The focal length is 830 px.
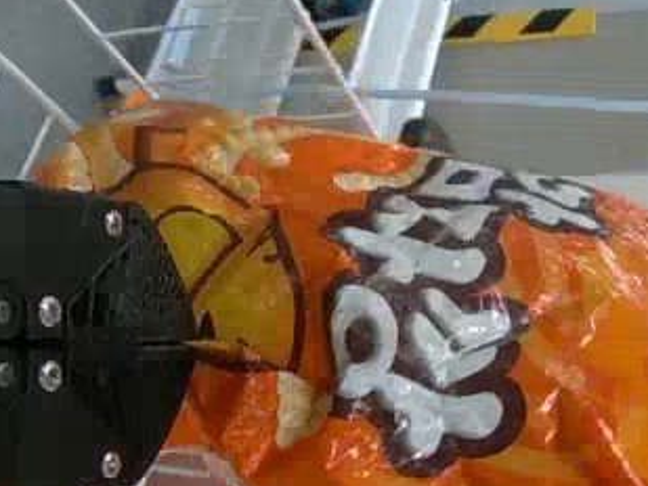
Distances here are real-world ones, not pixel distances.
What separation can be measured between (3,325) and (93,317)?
0.023 metres

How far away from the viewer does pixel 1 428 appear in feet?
0.466

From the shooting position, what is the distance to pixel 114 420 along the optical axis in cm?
16.6

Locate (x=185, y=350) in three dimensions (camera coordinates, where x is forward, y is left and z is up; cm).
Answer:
(18.3, 2.9, -2.4)

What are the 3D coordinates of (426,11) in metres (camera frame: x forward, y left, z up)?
(1.799, -0.223, 0.488)

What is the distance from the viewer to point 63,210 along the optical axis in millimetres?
157

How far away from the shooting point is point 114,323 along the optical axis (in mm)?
167

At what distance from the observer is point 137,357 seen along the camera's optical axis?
17.1cm

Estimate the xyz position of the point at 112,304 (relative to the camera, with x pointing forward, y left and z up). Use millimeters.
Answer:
(167, 40, -12)

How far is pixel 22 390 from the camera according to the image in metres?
0.145

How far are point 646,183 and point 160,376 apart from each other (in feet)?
0.599

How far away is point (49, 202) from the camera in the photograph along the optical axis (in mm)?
154

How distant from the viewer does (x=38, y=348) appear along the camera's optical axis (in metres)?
0.149

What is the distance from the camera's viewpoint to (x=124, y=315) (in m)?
0.169
